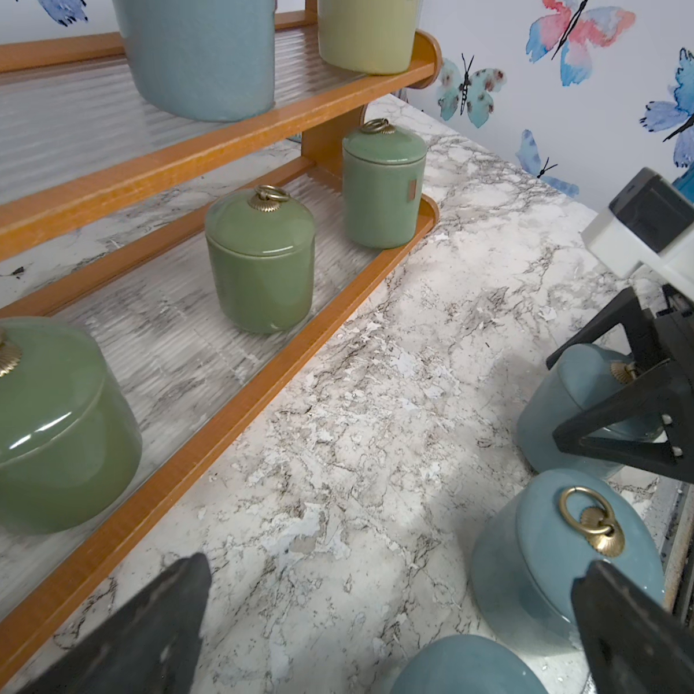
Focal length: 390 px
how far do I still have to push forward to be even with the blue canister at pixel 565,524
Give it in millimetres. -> 69
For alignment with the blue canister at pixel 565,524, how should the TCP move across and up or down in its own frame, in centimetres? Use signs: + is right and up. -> [8.4, -6.3]
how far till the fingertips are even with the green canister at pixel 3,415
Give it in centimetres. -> 6.3
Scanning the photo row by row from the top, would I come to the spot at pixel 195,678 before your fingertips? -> no
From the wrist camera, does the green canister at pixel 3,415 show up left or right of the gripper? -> left
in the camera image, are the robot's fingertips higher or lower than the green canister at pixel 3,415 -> lower
